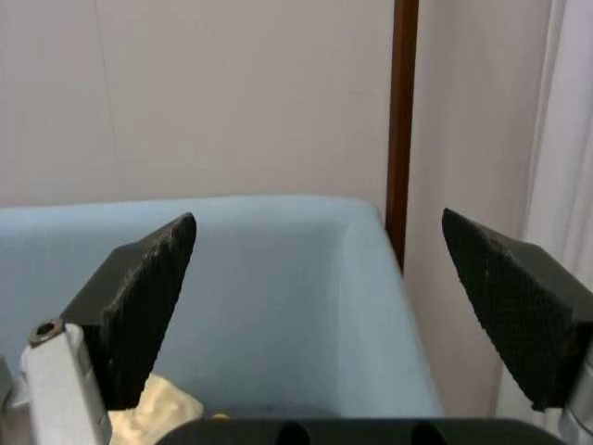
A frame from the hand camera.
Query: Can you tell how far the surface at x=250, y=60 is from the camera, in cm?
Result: The surface at x=250, y=60 sits about 41.4 cm away.
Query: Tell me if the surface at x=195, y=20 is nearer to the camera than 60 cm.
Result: yes
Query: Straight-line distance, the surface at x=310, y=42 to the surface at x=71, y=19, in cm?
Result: Best guess: 33.1 cm.
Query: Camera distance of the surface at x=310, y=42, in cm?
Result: Estimated at 40.7 cm.
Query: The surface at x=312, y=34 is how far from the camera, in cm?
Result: That's 40.6 cm.
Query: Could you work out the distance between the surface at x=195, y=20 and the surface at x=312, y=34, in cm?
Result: The distance is about 16.0 cm.
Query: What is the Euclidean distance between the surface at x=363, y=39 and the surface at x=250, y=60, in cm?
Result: Roughly 15.4 cm.
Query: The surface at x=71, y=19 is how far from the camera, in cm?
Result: Roughly 41.4 cm from the viewpoint.
